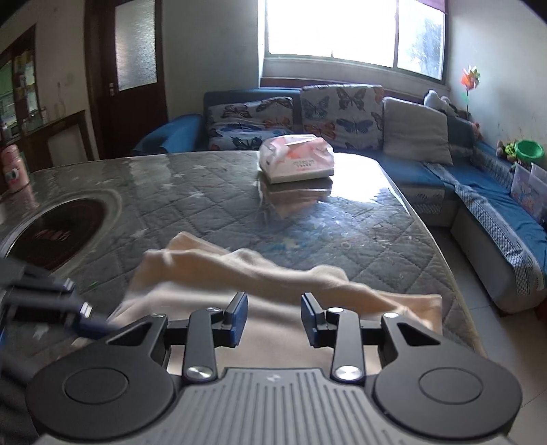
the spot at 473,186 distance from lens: 50.0 in
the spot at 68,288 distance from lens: 5.2 in
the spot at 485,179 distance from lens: 54.4 in
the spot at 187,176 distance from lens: 17.9 in
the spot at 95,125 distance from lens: 73.6 in
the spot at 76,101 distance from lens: 65.4 in
